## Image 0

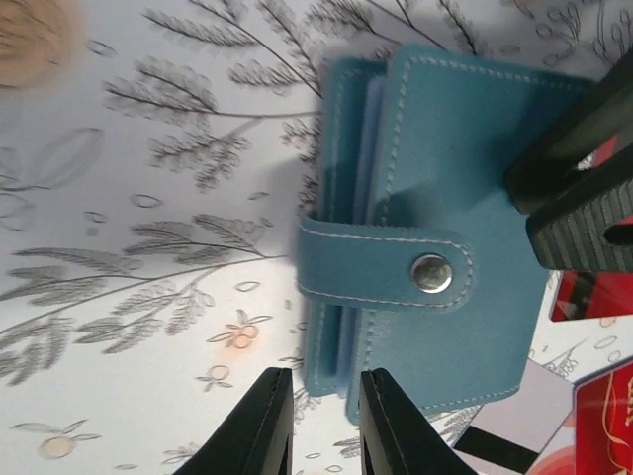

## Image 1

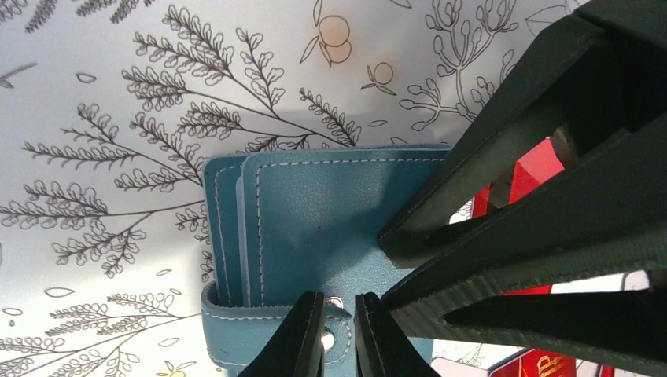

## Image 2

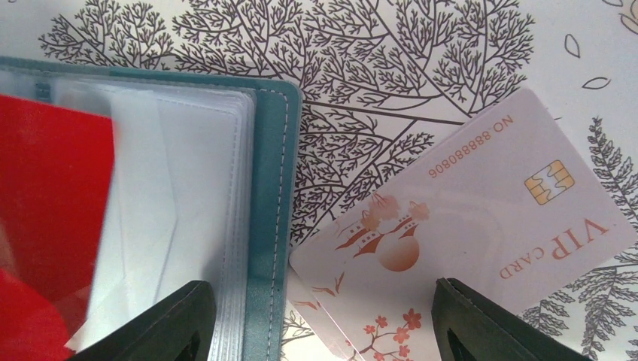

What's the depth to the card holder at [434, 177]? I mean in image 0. 112 millimeters
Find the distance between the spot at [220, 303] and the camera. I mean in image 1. 106 millimeters
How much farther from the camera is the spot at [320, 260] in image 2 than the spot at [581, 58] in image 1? 27 millimeters
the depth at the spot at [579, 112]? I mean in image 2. 89 millimeters
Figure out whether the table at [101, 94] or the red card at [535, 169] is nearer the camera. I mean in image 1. The table
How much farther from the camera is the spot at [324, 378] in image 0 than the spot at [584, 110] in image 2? 47 millimeters
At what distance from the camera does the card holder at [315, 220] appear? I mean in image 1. 99 millimeters
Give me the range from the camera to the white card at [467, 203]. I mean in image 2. 95 millimeters
